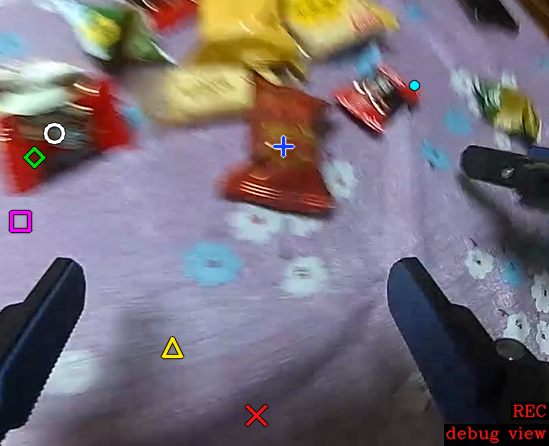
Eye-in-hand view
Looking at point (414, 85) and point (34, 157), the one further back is point (414, 85).
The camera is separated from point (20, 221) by 15.4 cm.
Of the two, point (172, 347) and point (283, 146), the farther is point (283, 146).
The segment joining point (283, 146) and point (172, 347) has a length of 9.7 cm.
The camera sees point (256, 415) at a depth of 14.6 cm.
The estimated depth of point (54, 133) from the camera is 15.8 cm.
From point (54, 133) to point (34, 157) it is 1.4 cm.
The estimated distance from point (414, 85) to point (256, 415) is 24.0 cm.
